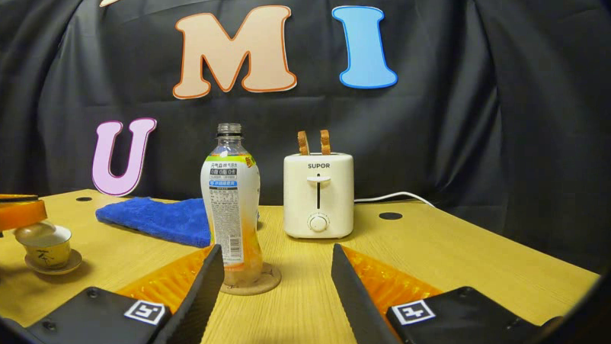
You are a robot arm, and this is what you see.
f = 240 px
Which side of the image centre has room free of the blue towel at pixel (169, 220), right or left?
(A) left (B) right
B
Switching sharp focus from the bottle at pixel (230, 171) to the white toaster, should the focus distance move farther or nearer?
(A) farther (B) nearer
A
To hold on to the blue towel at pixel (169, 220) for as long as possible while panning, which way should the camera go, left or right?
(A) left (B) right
A
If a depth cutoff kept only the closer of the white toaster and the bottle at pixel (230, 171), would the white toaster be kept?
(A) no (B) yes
A
